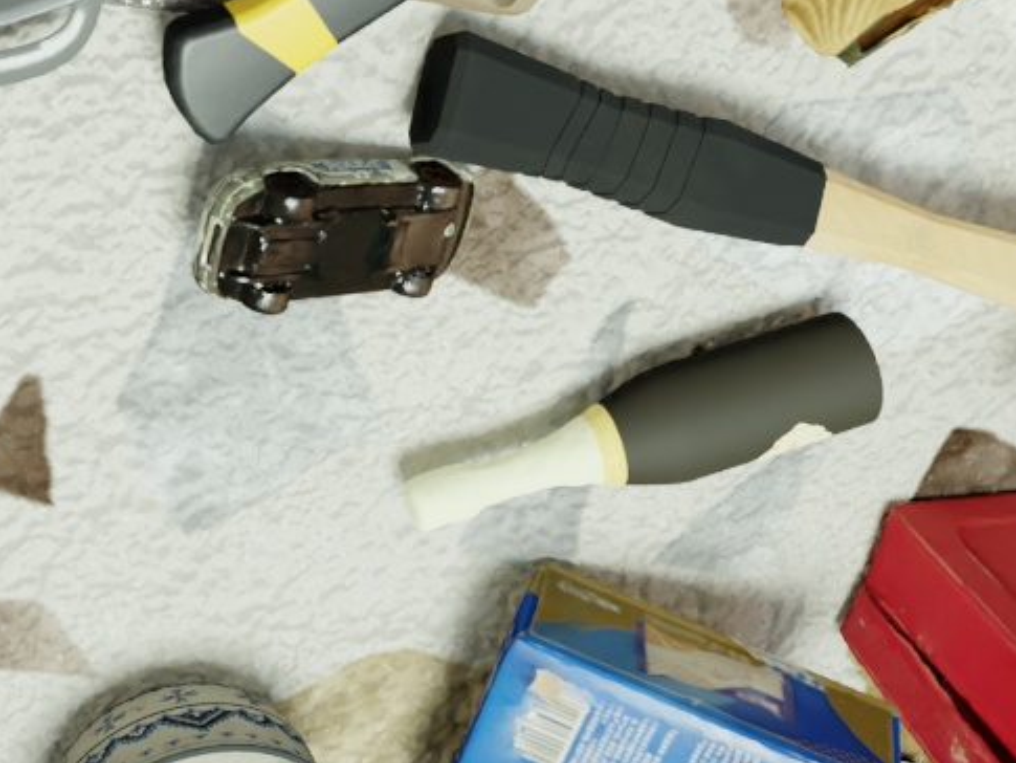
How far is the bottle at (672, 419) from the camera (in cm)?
72.7
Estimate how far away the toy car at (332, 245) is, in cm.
65.0
